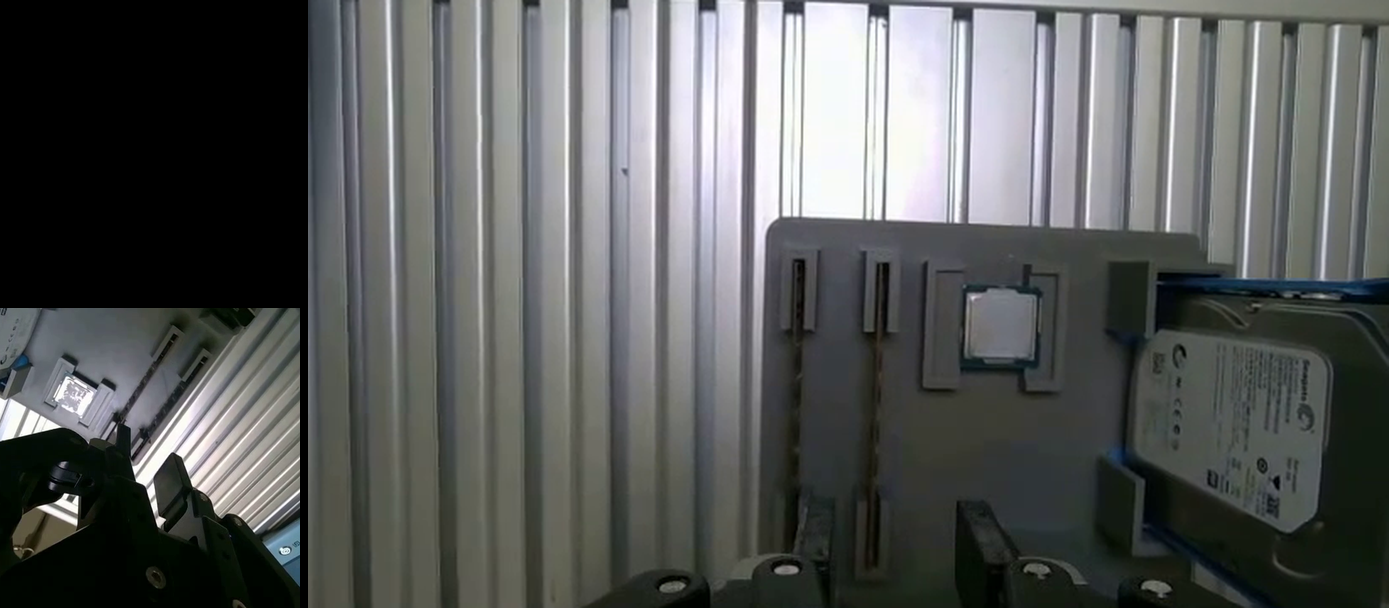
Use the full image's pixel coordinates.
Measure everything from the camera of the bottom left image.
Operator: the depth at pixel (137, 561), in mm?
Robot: about 63 mm
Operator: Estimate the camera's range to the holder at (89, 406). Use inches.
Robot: about 11.1 in
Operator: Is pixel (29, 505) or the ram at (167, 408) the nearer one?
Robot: pixel (29, 505)
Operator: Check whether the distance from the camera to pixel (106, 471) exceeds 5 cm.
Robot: yes
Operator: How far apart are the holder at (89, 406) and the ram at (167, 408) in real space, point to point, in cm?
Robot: about 8.6 cm
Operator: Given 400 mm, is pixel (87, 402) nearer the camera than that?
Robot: yes
